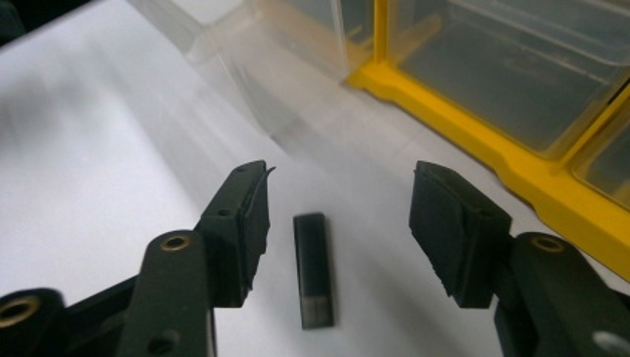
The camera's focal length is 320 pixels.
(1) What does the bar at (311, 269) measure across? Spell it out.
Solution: Two centimetres.
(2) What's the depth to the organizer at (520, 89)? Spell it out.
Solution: Fifteen centimetres.
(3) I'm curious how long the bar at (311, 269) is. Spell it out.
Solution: Six centimetres.
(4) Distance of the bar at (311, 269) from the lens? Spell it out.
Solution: Seventeen centimetres.
